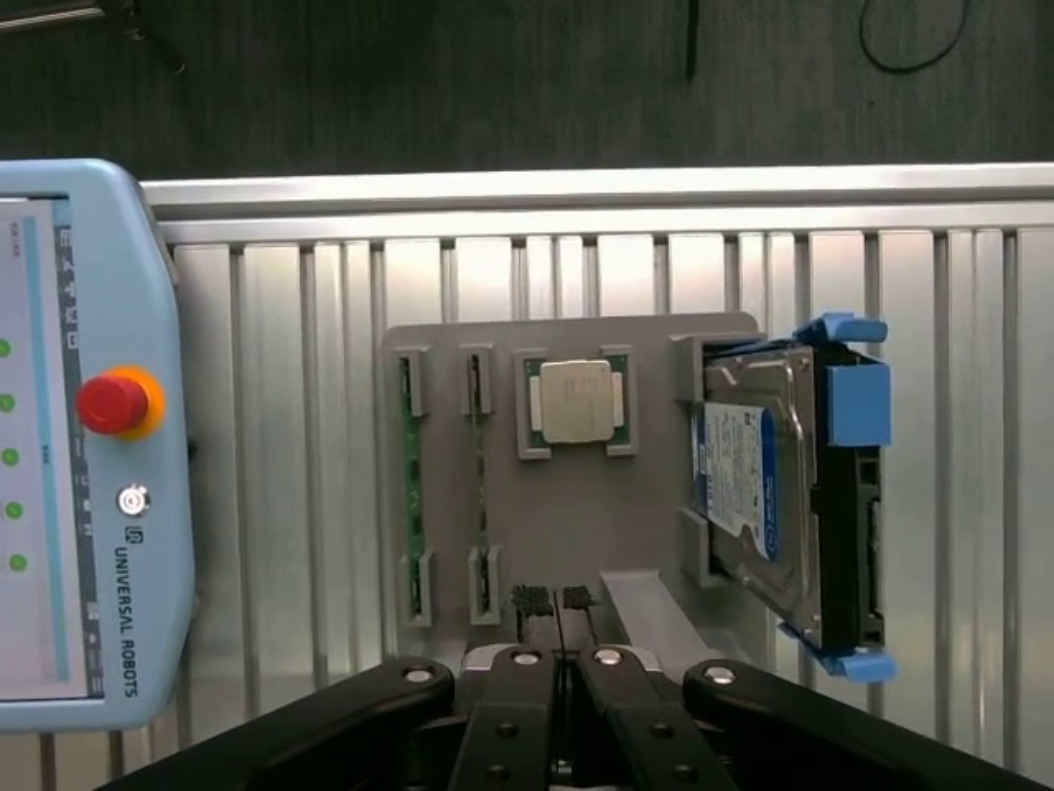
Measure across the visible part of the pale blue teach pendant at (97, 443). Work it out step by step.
Real size ≈ 29.3 cm
Edges: (97, 160), (97, 729)
Apparent size = 729 - 160 = 569 px
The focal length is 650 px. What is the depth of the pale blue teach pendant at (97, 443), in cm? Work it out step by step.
Distance from the camera = focal length * real size / apparent size = 650 * 29.3 / 569 = 33.5 cm
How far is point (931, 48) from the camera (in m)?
1.23
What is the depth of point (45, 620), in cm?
33.8
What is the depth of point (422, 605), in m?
0.34
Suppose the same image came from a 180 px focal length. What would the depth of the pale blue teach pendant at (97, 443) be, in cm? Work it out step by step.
Distance from the camera = focal length * real size / apparent size = 180 * 29.3 / 569 = 9.3 cm
